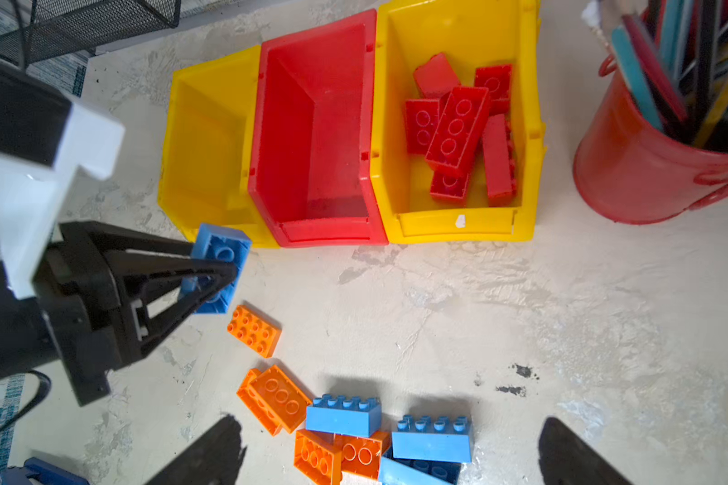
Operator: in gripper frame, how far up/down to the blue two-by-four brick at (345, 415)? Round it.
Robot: The up/down move of the end effector in its own frame that lines it up with the blue two-by-four brick at (345, 415) is 15 centimeters down.
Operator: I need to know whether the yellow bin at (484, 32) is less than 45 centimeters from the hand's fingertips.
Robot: yes
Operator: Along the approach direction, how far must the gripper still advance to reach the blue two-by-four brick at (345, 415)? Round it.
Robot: Approximately 13 centimeters.
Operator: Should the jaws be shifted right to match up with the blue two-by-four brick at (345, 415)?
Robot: no
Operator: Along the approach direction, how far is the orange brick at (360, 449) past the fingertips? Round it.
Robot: Something like 12 centimeters.
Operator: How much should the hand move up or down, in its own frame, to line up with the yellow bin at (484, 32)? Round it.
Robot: For the arm to point straight at the yellow bin at (484, 32), its up/down shift in the gripper's frame is 14 centimeters up.
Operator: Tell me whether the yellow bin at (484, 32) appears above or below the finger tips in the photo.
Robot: The yellow bin at (484, 32) appears above the finger tips in the photo.
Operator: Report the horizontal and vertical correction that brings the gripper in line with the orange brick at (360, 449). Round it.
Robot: Needs 2 centimeters left and 17 centimeters down to point at the orange brick at (360, 449).
